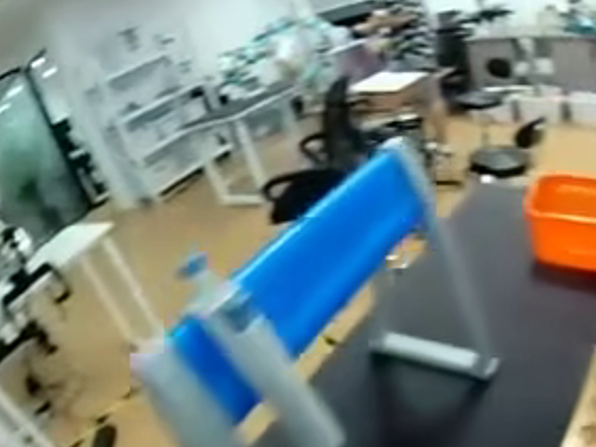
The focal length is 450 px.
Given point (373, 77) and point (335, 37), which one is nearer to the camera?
point (373, 77)

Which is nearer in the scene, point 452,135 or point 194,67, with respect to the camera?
point 452,135

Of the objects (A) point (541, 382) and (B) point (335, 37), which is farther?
(B) point (335, 37)

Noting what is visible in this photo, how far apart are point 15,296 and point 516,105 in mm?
3707

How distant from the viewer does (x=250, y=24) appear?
5.544m

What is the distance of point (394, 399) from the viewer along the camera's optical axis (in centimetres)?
47.7

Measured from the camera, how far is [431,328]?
1.843 feet

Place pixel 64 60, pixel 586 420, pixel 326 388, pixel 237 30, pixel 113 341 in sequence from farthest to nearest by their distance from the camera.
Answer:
pixel 237 30, pixel 64 60, pixel 113 341, pixel 326 388, pixel 586 420

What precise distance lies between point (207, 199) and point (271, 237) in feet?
4.426

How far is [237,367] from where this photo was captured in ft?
0.842

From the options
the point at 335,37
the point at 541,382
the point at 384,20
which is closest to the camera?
the point at 541,382

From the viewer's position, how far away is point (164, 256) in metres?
3.199

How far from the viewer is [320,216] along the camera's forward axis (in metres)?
0.324

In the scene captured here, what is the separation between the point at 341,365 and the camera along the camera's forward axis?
0.554 metres

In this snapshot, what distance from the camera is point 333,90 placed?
66.56 inches

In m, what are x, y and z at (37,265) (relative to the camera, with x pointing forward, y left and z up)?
(1.578, 1.025, -0.110)

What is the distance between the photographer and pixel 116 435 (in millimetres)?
1662

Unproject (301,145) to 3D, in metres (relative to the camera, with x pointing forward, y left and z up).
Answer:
(2.220, -0.017, 0.388)

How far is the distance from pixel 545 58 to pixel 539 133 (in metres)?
2.215

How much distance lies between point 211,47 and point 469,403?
5.358 metres

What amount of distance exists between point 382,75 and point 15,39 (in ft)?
14.540

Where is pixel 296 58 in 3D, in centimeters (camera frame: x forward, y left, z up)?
(276.0, 0.3, 106.6)

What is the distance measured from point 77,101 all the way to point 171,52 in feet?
3.731
